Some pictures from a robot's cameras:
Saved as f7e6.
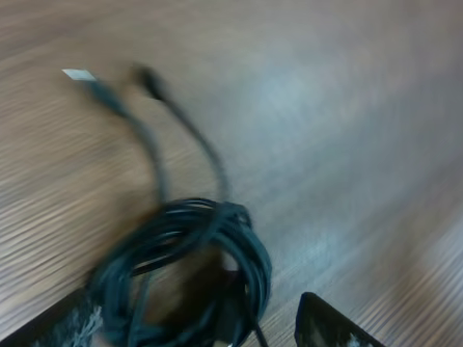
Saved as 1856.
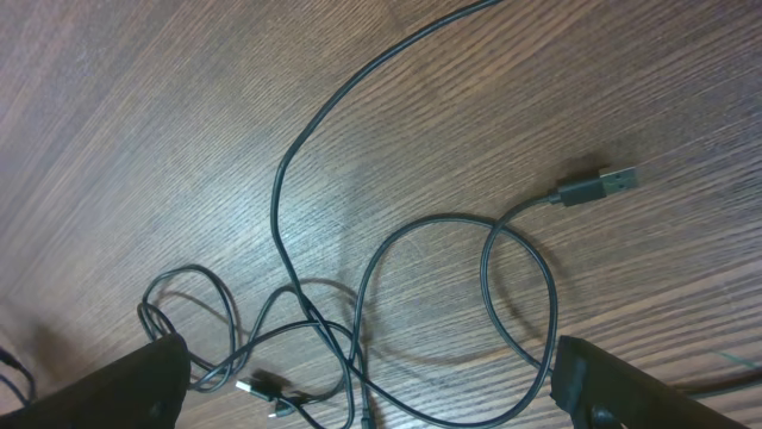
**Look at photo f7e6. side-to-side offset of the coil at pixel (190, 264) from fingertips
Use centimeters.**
Left: 0.4cm.

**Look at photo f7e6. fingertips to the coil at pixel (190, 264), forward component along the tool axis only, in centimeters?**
Approximately 7.6cm.

